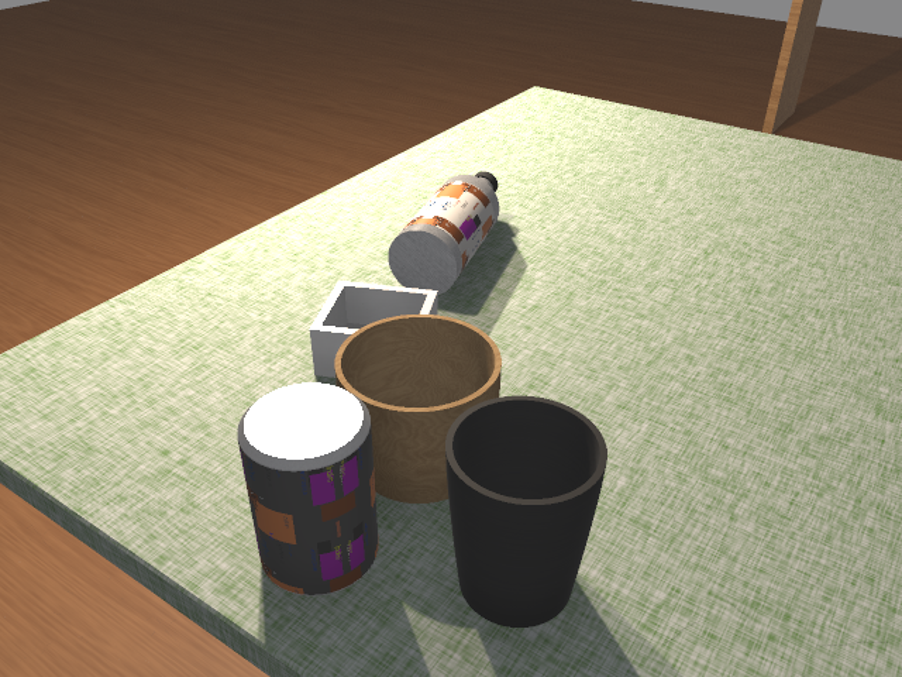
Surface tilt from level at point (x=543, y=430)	87 degrees
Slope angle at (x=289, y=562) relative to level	90 degrees
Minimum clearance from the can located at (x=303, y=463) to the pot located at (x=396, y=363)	0.6 in
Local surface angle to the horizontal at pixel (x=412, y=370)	85 degrees
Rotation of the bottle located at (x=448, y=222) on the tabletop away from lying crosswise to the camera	71 degrees
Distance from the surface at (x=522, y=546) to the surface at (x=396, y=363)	8.4 in
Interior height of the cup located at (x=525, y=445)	4.2 in
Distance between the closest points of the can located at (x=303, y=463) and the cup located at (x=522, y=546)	1.7 in
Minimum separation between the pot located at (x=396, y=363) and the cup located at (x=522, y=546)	1.1 in
